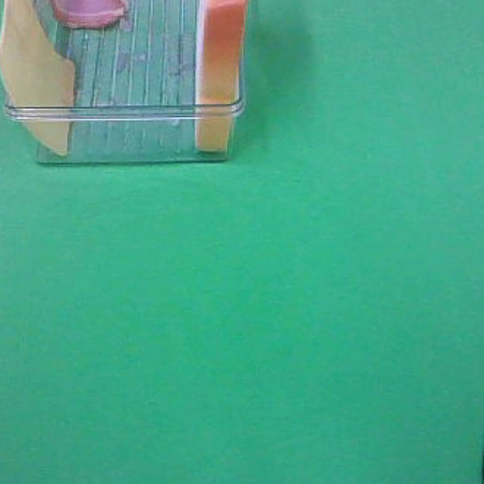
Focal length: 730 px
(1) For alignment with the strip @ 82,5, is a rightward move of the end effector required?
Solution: no
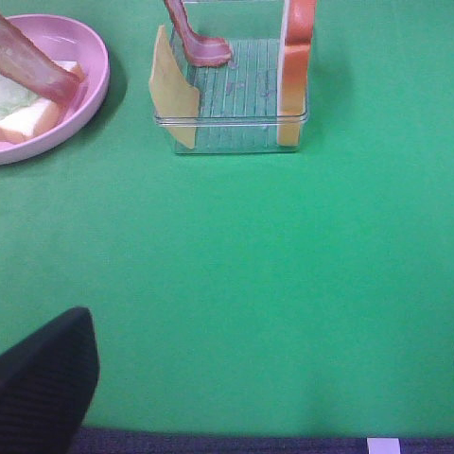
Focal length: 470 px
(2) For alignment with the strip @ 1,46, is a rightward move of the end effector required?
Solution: no
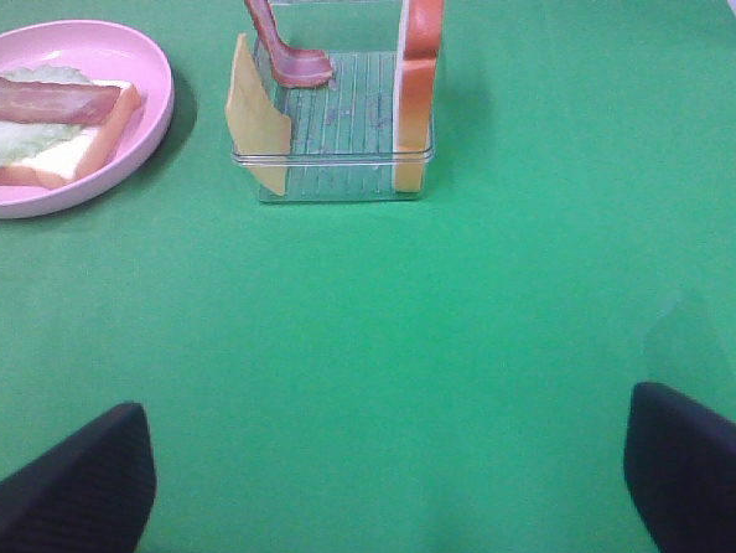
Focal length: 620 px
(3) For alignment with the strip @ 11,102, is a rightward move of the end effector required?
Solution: no
